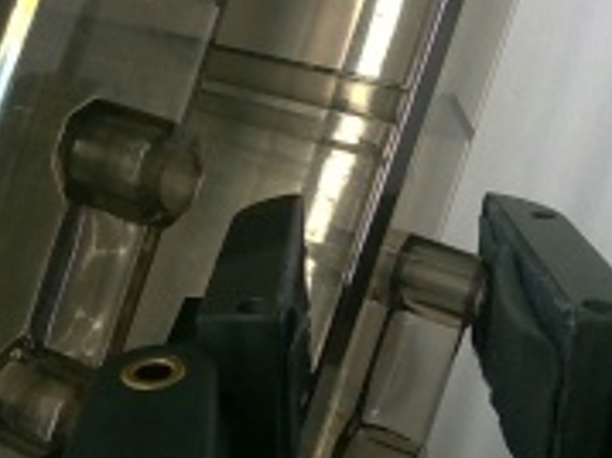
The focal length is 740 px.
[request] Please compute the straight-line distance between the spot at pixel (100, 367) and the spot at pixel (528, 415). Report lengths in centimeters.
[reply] Roughly 4.7 centimeters.
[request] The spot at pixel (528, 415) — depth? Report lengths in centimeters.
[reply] Roughly 8.1 centimeters.
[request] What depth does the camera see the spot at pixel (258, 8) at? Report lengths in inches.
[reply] Roughly 4.0 inches.
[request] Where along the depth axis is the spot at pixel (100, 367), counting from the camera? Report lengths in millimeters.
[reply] Roughly 73 millimeters.
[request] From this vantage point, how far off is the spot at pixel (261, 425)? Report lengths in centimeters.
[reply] Roughly 7.5 centimeters.
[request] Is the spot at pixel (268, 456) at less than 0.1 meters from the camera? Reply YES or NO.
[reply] YES.
